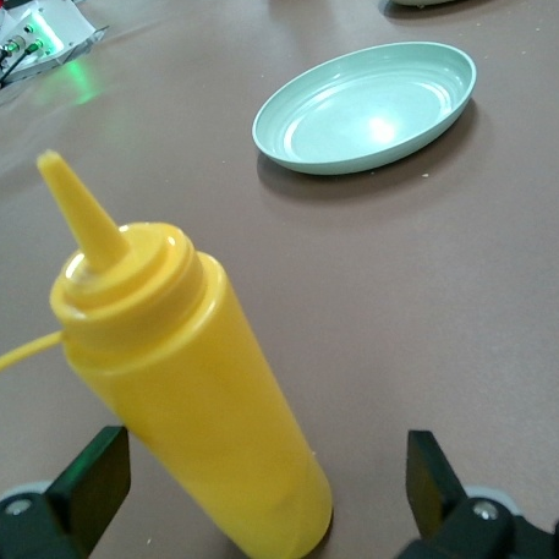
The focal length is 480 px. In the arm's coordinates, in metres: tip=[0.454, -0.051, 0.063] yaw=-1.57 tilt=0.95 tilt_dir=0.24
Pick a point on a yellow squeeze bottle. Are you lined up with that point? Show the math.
Yellow squeeze bottle: at (158, 338)
Going straight down, the gripper lands at: (272, 439)
Gap right in the picture ≈ 0.003 m
Gap up in the picture ≈ -0.012 m, after correcting for the viewing angle (in raw pixels, the point is above the landing spot)
Picture right, in the arm's axes = (cos(yaw), sin(yaw)) = (cos(-1.57), sin(-1.57)) = (0.001, -1.000)
Picture up, in the arm's axes = (-sin(yaw), cos(yaw)) = (1.000, 0.001)
Move = gap right * picture right + gap up * picture up = 0.003 * (0.001, -1.000) + (-0.012) * (1.000, 0.001) = (-0.012, -0.003) m
Goal = tip + move = (0.454, -0.051) + (-0.012, -0.003) = (0.442, -0.054) m
Distance to move = sqrt((-0.012)^2 + (-0.003)^2) = 0.012 m
Lined up (within 0.02 m)? 0.012 < 0.02, so yes
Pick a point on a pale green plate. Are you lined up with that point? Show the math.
Pale green plate: at (365, 109)
Going straight down, the gripper lands at: (272, 439)
Gap right in the picture ≈ 0.053 m
Gap up in the picture ≈ 0.337 m
Picture right, in the arm's axes = (cos(yaw), sin(yaw)) = (cos(-1.57), sin(-1.57)) = (0.001, -1.000)
Picture up, in the arm's axes = (-sin(yaw), cos(yaw)) = (1.000, 0.001)
Move = gap right * picture right + gap up * picture up = 0.053 * (0.001, -1.000) + 0.337 * (1.000, 0.001) = (0.337, -0.053) m
Goal = tip + move = (0.454, -0.051) + (0.337, -0.053) = (0.791, -0.104) m
Distance to move = sqrt(0.337^2 + (-0.053)^2) = 0.341 m
Lined up (within 0.02 m)? 0.341 >= 0.02, so no
